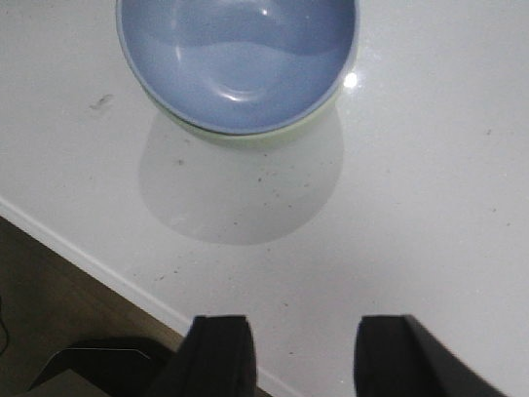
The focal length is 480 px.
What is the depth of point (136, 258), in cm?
31.1
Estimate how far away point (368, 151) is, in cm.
32.8
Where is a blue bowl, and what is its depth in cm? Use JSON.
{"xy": [239, 67], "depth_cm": 34.2}
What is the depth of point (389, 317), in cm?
10.7
